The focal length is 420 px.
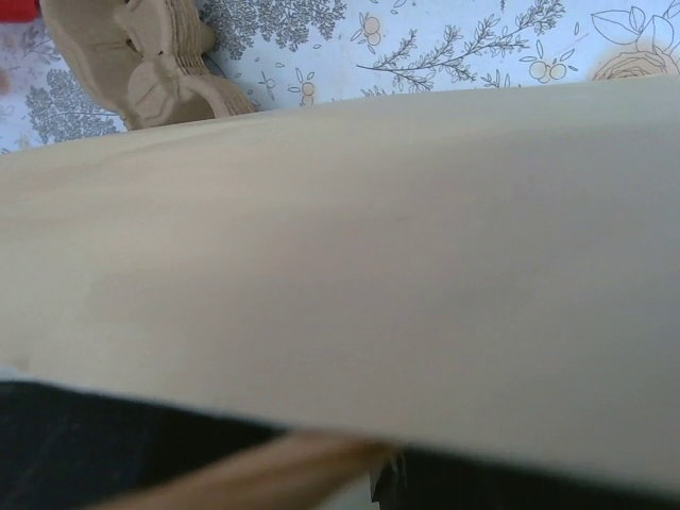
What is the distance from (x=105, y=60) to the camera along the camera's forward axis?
30.1 centimetres

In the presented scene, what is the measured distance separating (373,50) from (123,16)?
19.2cm

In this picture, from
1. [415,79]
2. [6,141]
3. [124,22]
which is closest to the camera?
[415,79]

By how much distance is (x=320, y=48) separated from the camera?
283 millimetres

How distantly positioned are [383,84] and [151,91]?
15.4cm

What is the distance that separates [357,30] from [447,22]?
5.8 centimetres

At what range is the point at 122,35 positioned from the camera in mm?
311

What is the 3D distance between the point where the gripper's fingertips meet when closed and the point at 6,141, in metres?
0.524

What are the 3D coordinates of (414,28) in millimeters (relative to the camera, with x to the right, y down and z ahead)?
(46, -142, 254)

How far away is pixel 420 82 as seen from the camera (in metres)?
0.265

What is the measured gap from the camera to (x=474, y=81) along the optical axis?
0.822 feet

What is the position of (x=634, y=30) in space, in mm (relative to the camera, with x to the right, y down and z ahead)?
(151, -118, 212)

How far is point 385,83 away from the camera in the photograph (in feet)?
0.901

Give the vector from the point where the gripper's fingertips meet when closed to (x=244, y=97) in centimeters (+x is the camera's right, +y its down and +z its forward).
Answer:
(-6.1, -12.6, 12.4)

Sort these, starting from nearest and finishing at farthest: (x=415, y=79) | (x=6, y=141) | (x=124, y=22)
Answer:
(x=415, y=79) → (x=124, y=22) → (x=6, y=141)

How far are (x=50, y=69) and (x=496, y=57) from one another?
41.0 centimetres

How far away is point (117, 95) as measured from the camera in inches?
11.77

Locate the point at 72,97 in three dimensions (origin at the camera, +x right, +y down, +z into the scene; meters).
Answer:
(-0.261, -0.158, 0.402)

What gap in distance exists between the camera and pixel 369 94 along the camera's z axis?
0.281m

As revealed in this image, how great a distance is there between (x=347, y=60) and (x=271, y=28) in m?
0.063

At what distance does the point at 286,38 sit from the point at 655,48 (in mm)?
219

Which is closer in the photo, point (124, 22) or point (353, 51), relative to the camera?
point (353, 51)

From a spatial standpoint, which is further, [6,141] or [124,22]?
[6,141]

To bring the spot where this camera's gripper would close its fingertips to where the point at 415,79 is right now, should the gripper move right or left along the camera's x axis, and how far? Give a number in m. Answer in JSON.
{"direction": "right", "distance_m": 0.050}

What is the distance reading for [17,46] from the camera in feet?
1.336

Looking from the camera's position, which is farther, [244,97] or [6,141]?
[6,141]
